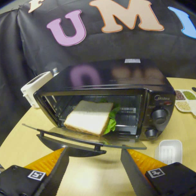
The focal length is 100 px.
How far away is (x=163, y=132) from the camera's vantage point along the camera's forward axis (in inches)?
10.62

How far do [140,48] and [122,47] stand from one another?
103mm

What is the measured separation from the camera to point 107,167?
0.226m

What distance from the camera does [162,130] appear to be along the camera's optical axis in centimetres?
21.1

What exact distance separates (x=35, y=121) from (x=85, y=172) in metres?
0.373

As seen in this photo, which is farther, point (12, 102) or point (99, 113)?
point (12, 102)

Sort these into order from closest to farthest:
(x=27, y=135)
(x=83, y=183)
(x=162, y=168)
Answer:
1. (x=162, y=168)
2. (x=83, y=183)
3. (x=27, y=135)

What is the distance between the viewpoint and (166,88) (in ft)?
0.520

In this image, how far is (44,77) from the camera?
1.775ft

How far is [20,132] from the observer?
40.0 cm

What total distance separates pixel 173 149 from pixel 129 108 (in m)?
0.209

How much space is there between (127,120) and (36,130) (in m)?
0.392

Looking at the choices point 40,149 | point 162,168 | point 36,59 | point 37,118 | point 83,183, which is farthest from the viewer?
point 36,59

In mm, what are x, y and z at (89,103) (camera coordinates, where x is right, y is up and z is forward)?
(-25, -19, 297)

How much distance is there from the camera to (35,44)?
0.629 m

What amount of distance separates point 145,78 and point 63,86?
0.619 ft

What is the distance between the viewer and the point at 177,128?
0.262m

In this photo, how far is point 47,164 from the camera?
0.078 m

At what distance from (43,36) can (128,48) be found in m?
0.626

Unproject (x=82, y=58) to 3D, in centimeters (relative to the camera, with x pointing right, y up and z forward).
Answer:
(-10.7, 32.1, 68.4)

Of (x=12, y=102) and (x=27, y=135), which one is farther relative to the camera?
(x=12, y=102)

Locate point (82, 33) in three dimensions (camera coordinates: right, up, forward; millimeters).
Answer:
(-95, 479, 549)

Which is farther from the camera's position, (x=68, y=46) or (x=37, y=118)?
(x=68, y=46)
